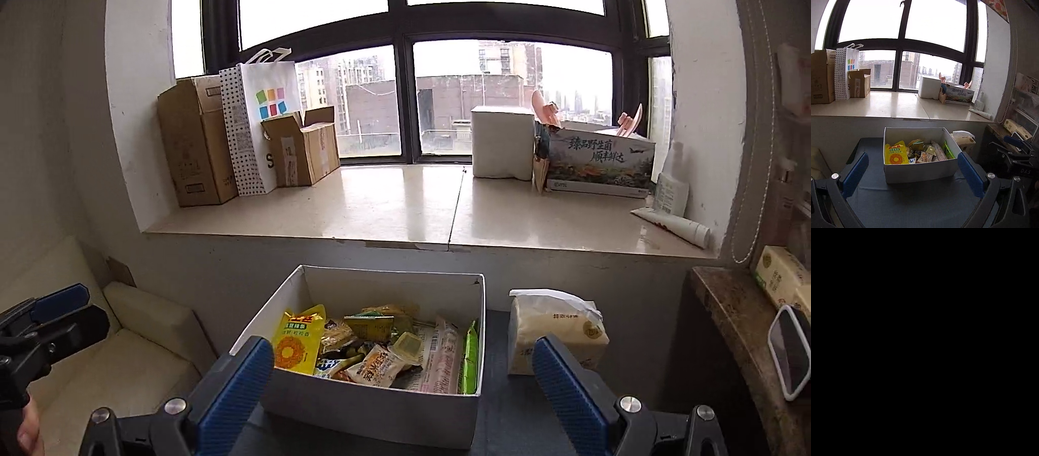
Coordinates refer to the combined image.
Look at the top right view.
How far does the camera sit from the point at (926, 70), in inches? 40.7 in
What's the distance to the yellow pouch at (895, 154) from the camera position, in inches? 14.2 in
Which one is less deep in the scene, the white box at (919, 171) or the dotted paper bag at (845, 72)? the white box
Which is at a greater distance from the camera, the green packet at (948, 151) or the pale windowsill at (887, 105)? the pale windowsill
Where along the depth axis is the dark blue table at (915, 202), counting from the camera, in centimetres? 27.3 cm
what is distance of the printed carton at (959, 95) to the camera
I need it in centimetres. 90.9 cm
